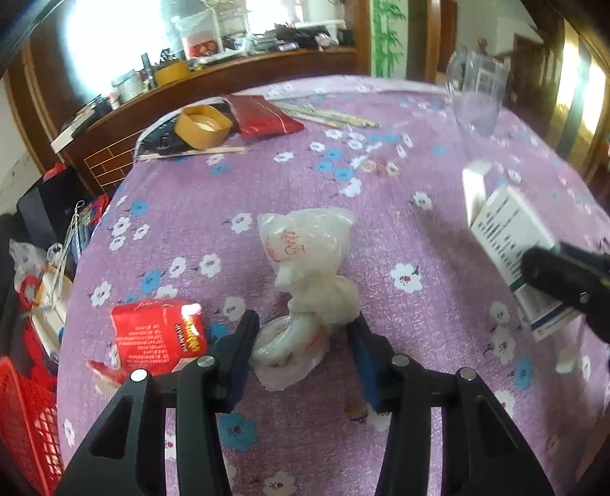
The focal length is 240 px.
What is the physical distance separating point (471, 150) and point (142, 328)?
41.2 cm

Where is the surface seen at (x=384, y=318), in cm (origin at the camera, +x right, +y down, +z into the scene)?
(4.9, 3.8, 13.1)

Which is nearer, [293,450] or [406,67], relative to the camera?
[293,450]

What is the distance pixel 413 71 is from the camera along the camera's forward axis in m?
0.599

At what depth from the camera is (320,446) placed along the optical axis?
9.1 cm

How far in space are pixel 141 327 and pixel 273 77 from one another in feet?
2.181

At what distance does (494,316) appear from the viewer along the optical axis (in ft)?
0.390

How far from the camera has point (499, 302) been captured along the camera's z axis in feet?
0.407

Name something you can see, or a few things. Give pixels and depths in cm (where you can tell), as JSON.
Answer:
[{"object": "tape roll", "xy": [201, 126], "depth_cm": 25.4}, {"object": "red packet", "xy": [259, 114], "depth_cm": 28.0}, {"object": "purple floral tablecloth", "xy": [266, 183], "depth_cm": 21.6}, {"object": "crumpled white plastic bag", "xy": [305, 282], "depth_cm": 10.5}, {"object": "red crumpled wrapper", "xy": [160, 336], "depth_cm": 11.6}, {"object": "red basket", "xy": [27, 419]}]

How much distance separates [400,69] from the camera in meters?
0.631

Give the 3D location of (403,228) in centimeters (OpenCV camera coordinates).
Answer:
(7.7, -2.1, 17.0)

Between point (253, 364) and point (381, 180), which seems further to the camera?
point (381, 180)

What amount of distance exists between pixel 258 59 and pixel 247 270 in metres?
0.619

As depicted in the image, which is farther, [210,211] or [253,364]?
[210,211]

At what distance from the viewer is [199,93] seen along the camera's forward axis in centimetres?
50.3

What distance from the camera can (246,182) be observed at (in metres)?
0.221

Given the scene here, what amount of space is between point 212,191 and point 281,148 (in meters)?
0.098

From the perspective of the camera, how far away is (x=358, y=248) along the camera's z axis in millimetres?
162
